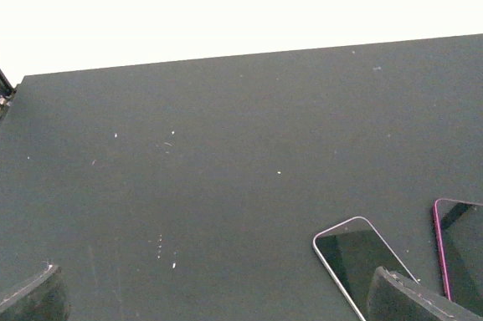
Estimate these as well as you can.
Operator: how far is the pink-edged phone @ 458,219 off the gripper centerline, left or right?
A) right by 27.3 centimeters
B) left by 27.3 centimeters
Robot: A
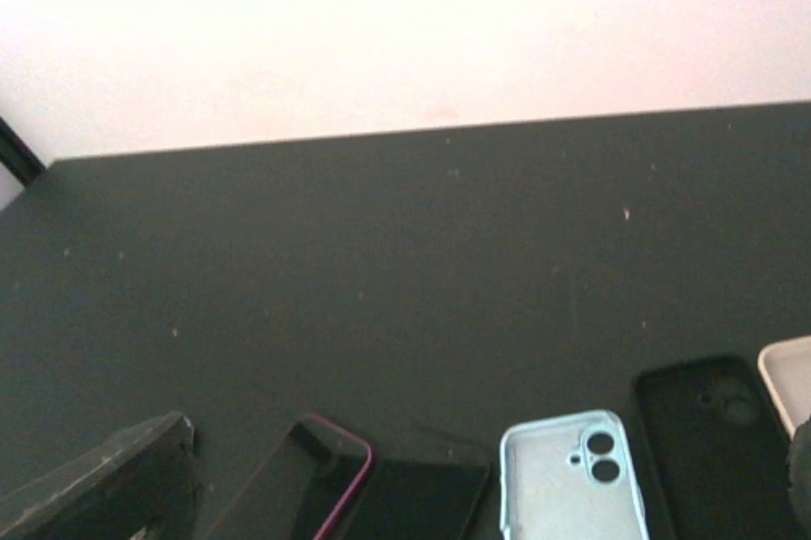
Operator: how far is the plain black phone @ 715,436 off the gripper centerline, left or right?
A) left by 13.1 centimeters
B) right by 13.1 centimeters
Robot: B
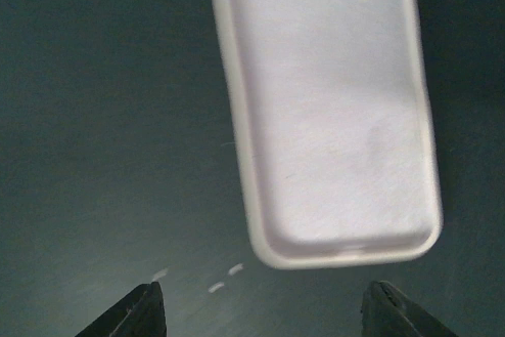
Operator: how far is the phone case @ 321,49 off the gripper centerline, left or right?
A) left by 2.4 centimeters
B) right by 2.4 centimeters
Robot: B
